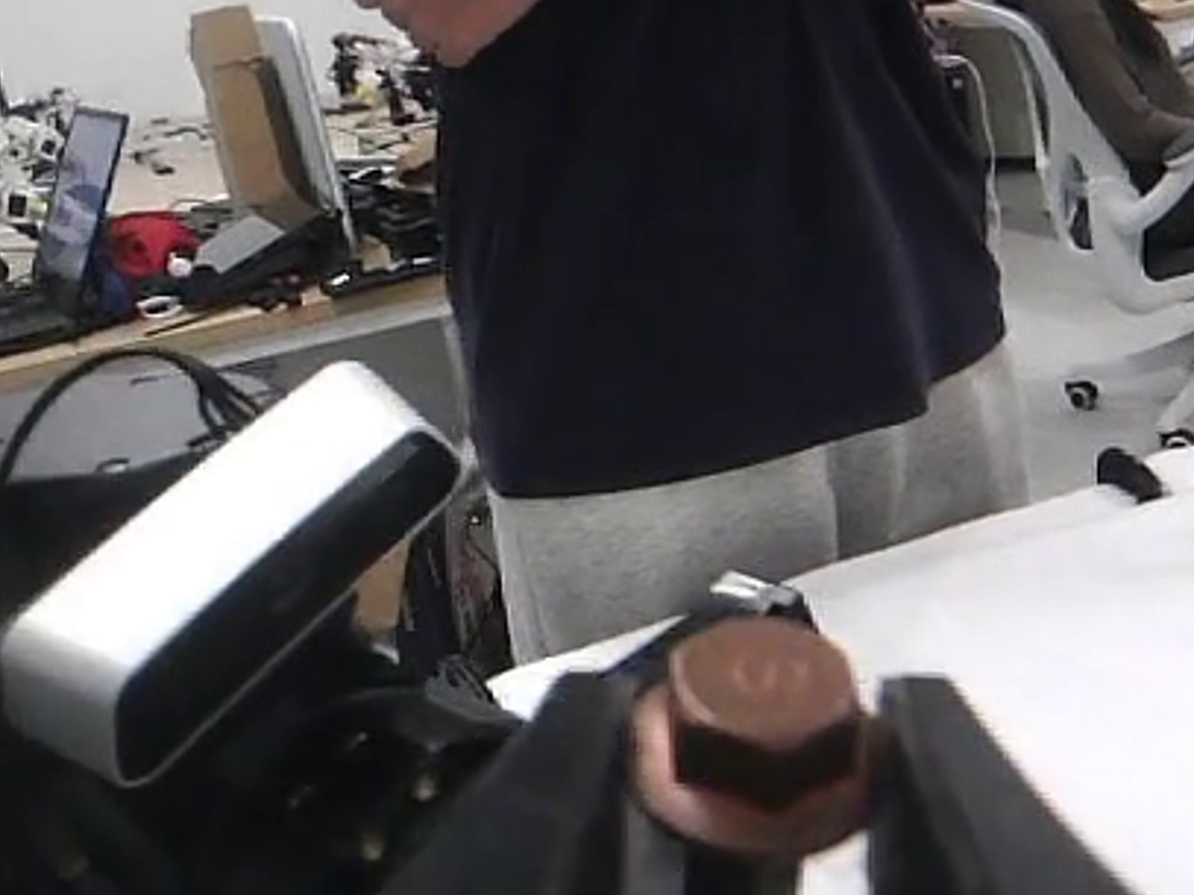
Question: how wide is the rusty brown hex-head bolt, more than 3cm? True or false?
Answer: false

